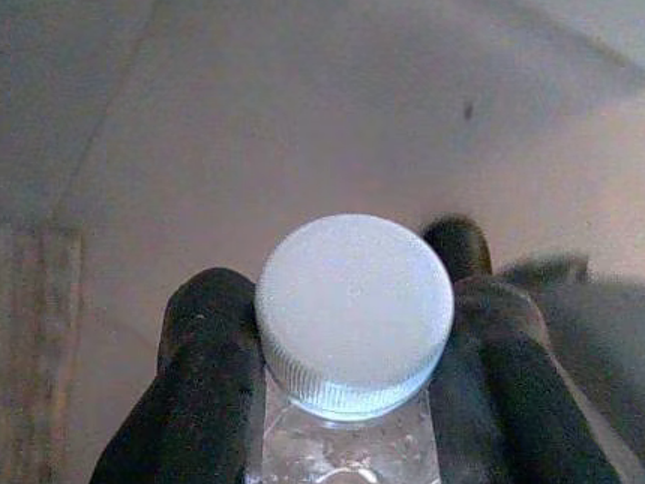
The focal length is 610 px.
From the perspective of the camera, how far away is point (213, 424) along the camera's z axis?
0.07 metres

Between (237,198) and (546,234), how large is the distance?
0.33 meters

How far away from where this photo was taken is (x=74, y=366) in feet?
2.29

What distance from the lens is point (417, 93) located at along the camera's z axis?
2.088 ft

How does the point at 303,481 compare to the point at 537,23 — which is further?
the point at 537,23

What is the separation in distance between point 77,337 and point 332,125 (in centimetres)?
37.9

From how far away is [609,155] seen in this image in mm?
626

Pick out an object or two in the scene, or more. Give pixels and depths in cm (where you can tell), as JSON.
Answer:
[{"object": "clear plastic bottle", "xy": [344, 469]}, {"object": "white cap", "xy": [353, 307], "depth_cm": 8.5}]

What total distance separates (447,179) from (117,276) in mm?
380

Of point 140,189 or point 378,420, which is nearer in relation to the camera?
point 378,420

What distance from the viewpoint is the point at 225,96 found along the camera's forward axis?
25.99 inches

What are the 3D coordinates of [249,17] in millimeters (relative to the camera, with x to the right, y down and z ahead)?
(-77, -235, 655)

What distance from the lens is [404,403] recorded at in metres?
0.09

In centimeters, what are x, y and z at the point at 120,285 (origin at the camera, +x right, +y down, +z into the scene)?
(-23.0, 5.0, 68.9)

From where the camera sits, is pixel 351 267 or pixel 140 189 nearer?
pixel 351 267

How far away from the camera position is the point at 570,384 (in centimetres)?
7.1

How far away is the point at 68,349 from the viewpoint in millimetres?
697

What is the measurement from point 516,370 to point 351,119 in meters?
0.59
